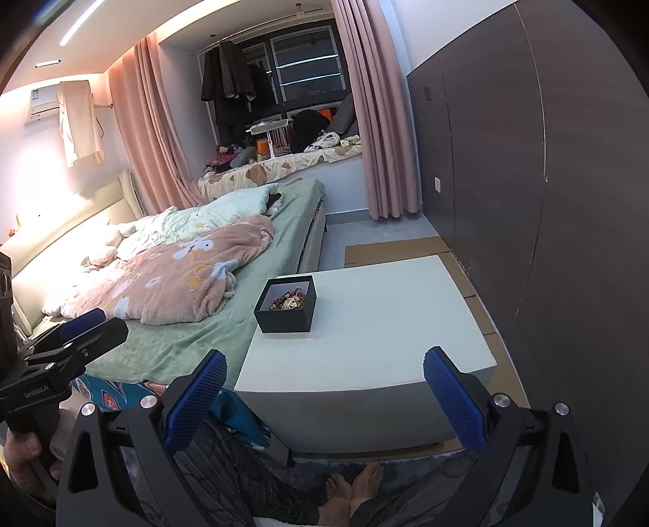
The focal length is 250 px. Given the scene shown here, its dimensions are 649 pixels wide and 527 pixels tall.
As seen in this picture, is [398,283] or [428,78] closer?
[398,283]

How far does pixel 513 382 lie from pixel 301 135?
2.347m

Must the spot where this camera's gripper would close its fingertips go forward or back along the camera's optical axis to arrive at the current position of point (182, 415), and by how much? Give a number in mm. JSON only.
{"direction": "back", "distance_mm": 61}

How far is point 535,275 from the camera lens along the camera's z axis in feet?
1.922

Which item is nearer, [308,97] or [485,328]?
[485,328]

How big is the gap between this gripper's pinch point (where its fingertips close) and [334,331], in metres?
0.362

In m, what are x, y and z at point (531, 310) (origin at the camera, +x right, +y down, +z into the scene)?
(0.691, 0.111, 0.616)

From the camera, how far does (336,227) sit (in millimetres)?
2123

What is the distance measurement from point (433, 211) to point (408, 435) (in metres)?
1.622

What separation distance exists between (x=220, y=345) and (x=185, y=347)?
10.2cm

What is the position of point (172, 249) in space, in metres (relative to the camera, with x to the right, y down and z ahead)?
(-0.689, -0.127, 0.980)

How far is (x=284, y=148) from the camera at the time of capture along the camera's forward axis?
94.31 inches

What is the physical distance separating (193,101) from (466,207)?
2.852 metres

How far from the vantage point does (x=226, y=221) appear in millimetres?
1121

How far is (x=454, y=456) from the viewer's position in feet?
1.712

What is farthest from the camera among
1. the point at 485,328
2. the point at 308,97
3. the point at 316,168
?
the point at 308,97

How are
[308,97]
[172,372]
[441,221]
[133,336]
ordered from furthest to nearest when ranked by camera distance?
[308,97]
[441,221]
[133,336]
[172,372]

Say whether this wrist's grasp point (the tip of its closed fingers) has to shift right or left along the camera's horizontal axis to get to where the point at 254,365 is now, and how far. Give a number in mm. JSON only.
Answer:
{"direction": "left", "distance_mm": 133}

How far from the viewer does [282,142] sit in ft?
8.102

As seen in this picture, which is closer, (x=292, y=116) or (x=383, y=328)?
(x=383, y=328)

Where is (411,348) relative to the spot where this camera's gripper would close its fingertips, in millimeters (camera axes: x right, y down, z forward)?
(149, 88, 276)

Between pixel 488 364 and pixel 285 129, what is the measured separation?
2.791 metres

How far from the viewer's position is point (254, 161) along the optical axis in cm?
243.4

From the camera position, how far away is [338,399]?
37.8 cm

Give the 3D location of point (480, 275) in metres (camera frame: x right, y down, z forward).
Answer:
(0.751, -0.012, 1.041)

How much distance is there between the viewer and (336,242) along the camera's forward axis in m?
1.868

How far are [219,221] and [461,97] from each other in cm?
131.2
